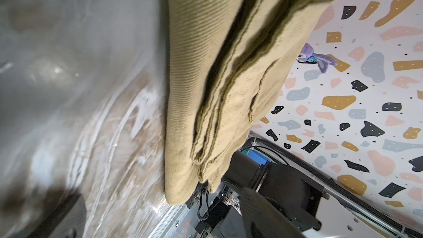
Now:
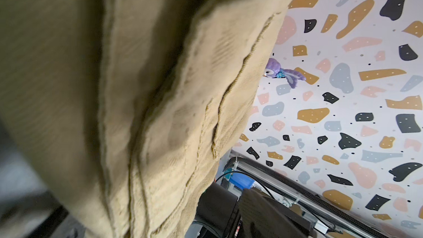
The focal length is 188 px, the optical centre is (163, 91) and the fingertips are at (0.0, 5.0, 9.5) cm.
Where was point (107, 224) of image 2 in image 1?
[190, 138]
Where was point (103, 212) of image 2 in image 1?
[192, 128]
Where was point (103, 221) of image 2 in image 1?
[189, 135]
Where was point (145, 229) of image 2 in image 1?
[208, 154]
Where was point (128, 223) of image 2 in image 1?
[203, 143]
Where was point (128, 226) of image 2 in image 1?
[202, 146]
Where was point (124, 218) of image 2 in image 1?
[202, 139]
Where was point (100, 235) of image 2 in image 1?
[181, 148]
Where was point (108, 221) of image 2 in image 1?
[194, 136]
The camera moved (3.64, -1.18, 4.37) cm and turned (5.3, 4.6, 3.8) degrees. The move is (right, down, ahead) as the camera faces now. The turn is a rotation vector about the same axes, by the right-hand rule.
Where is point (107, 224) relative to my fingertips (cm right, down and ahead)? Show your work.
Same point in image 1: (190, 138)
Lens distortion: small
With the camera's turn undone = (190, 138) rotated by (-5.3, -4.6, -3.8) degrees = (179, 155)
Shift in x = 179 − 107 = 72 px
Pixels from centre = 179 − 163 = 16 px
Depth = (focal length × move right − pixels from centre × move ahead) / shift = (188 × 3.64 − 16 × 4.37) / 72 = (684.32 − 69.92) / 72 = 614.4 / 72 = 8.5 cm
Right of the camera ≈ -2.6 cm
Down from the camera ≈ 5.6 cm
Offset = (right, down, depth) − fingertips = (-2.6, 5.6, 8.5) − (0.0, 5.0, 9.5) = (-2.6, 0.6, -1.0) cm
Between the fingers? maybe
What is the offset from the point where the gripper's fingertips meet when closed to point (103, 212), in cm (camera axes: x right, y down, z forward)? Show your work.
Same point in image 1: (192, 128)
Lens distortion: small
With the camera's turn undone = (192, 128) rotated by (-5.3, -4.6, -3.8) degrees = (180, 144)
Shift in x = 180 − 103 = 77 px
Pixels from centre = 180 − 163 = 17 px
Depth = (focal length × move right − pixels from centre × move ahead) / shift = (188 × 3.64 − 17 × 4.37) / 77 = (684.32 − 74.29) / 77 = 610.03 / 77 = 7.9 cm
Right of the camera ≈ -2.5 cm
Down from the camera ≈ 4.8 cm
Offset = (right, down, depth) − fingertips = (-2.5, 4.8, 7.9) − (0.0, 5.0, 9.5) = (-2.5, -0.2, -1.6) cm
Between the fingers? maybe
